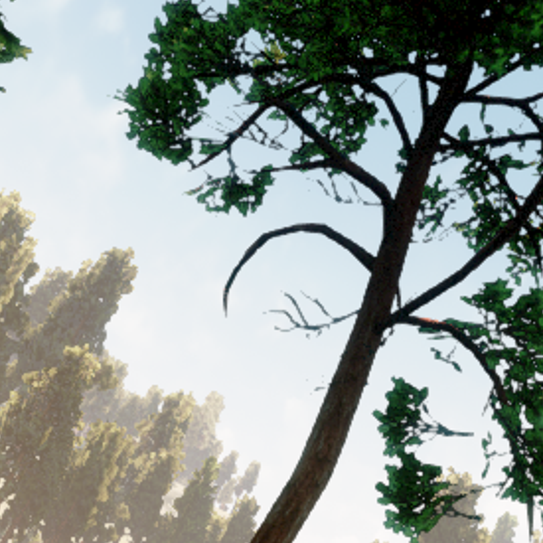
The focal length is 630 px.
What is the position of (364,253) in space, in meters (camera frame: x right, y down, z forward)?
(1.51, -0.18, 11.14)

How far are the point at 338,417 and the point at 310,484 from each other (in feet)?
3.71

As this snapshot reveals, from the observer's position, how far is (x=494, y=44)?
29.4 feet

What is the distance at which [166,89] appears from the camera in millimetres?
9846

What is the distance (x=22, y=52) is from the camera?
1349 cm

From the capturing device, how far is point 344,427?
9517 millimetres

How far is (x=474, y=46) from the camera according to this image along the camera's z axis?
29.9 ft

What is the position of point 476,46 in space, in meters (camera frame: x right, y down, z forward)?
(2.57, -2.77, 9.09)

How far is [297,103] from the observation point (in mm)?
13523

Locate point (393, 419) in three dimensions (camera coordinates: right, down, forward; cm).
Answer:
(207, 265, 1094)

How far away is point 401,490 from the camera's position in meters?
10.1

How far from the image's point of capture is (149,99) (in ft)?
32.2

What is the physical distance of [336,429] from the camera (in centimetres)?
942
